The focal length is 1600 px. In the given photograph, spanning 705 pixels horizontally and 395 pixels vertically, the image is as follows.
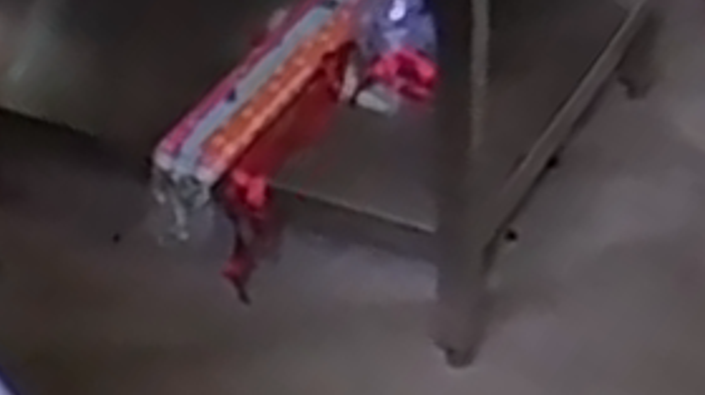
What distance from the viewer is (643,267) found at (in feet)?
6.68

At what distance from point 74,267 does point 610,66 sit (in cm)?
78.1

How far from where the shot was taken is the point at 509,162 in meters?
2.02

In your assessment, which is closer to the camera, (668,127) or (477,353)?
(477,353)

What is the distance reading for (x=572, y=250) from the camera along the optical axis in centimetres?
202.4

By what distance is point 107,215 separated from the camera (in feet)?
6.36

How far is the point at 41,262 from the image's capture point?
192.7cm

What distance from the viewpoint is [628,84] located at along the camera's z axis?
2218 millimetres

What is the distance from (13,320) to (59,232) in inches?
4.61

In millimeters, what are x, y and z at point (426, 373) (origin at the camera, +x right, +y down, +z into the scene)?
(80, 190, 1728)

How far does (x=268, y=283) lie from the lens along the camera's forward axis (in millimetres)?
1844

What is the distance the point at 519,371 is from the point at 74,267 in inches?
21.89

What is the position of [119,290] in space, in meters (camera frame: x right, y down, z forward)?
(-0.276, 0.110, 1.905)

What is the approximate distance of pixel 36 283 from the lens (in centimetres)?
192.2

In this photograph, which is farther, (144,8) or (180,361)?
(144,8)

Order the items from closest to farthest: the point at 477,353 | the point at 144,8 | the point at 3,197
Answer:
the point at 477,353
the point at 3,197
the point at 144,8

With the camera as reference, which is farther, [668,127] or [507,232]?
[668,127]

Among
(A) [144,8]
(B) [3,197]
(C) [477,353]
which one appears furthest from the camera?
(A) [144,8]

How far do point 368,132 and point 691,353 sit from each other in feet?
1.65

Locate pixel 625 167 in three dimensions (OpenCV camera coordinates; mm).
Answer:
(361, -40, 2102)

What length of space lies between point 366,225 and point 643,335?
1.502ft

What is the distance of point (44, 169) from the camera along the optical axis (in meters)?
1.94

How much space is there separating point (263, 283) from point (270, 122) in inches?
7.33
